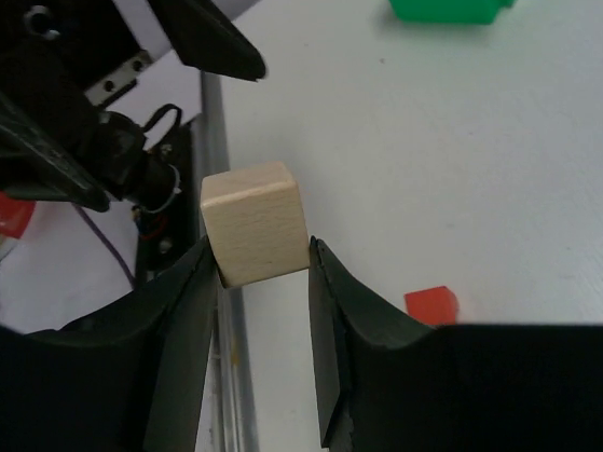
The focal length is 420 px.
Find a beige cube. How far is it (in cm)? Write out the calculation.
Location: (252, 211)
Endpoints: (242, 170), (270, 277)
Size in pixels = sqrt((270 - 242)^2 + (277 - 170)^2) = 111 px
Real size: about 3.6 cm
Distance from the camera = focal length * real size / size in pixels = 420 * 3.6 / 111 = 13.6 cm
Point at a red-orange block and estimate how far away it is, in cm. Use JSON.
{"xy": [435, 307], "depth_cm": 27.9}
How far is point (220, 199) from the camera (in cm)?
12.4
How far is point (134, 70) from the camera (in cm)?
23.4
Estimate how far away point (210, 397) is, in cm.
38.2
